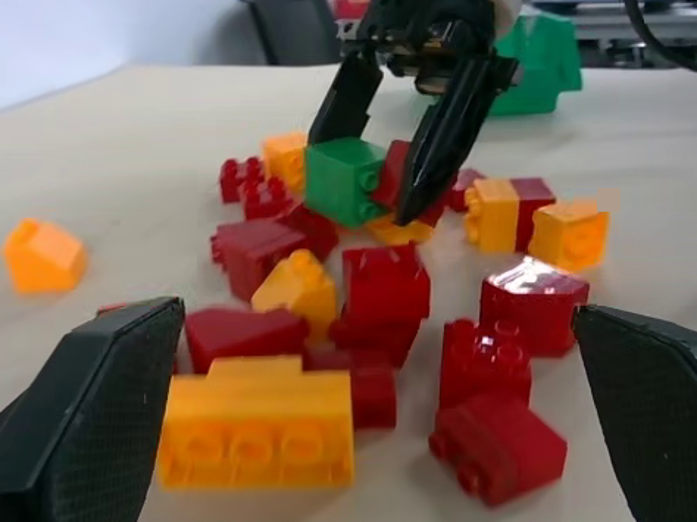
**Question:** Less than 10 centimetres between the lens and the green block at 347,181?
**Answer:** no

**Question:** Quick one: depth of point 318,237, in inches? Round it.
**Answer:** about 11 inches

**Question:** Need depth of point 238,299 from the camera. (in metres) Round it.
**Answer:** about 0.25 metres

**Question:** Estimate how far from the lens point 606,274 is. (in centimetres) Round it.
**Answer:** about 26 centimetres

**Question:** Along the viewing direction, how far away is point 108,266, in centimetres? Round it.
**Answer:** about 30 centimetres

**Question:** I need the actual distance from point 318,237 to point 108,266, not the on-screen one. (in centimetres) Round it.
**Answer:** about 12 centimetres

